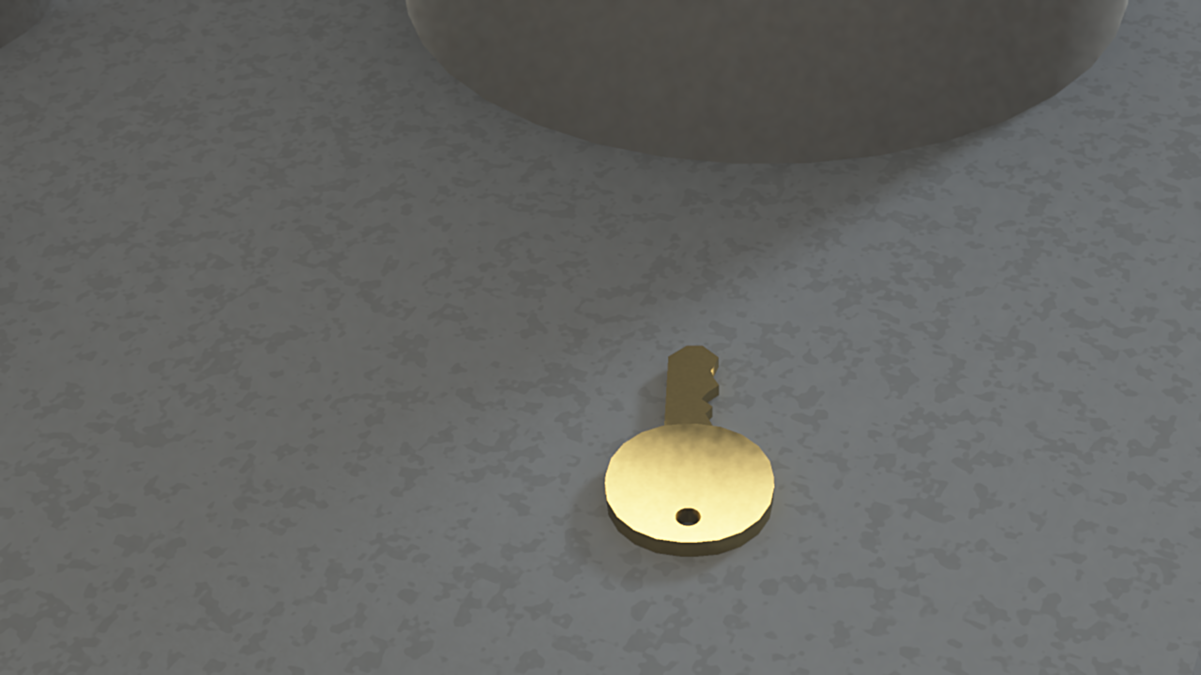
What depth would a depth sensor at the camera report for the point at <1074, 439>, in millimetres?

282 mm, roughly.

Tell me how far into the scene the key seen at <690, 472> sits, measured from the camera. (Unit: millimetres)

Approximately 274 mm.

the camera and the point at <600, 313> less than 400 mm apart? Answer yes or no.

yes

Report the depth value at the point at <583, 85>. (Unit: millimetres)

Maybe 345 mm.

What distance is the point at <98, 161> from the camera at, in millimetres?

Roughly 354 mm.

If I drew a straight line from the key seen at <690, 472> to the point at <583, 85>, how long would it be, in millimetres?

That's roughly 101 mm.

